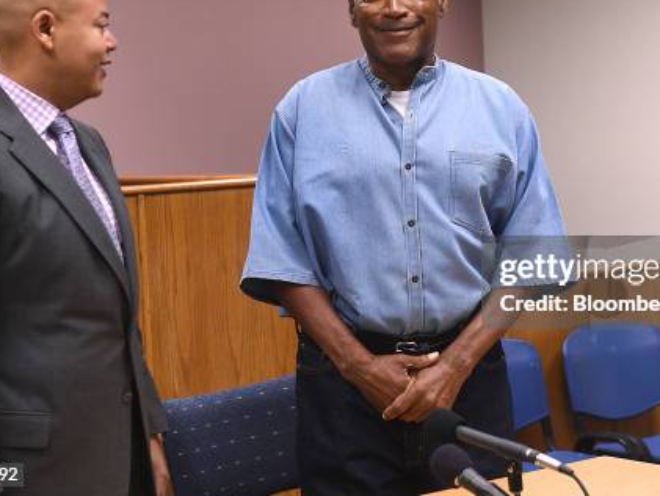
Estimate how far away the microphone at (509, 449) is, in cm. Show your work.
Opposite edges: (424, 434), (566, 465)
True size across the view ≈ 20.3 cm
Size in the image = √((566 - 424)² + (465 - 434)²) = 145 px
Focal length ≈ 1180 px
Distance from the camera = focal length × true size / size in the image = 1180 × 20.3 / 145 = 165.2 cm
